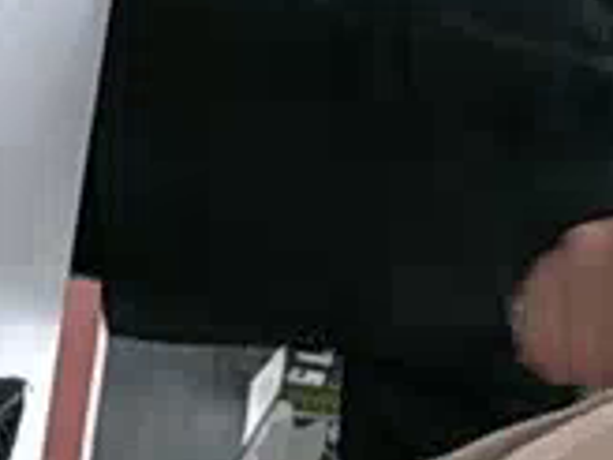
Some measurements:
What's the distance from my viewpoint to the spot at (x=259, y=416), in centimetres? around 763.3 centimetres
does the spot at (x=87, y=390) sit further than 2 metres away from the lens yes
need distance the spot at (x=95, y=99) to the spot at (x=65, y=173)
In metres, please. around 0.110 metres
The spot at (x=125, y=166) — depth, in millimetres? around 699 millimetres
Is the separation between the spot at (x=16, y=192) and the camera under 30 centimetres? no
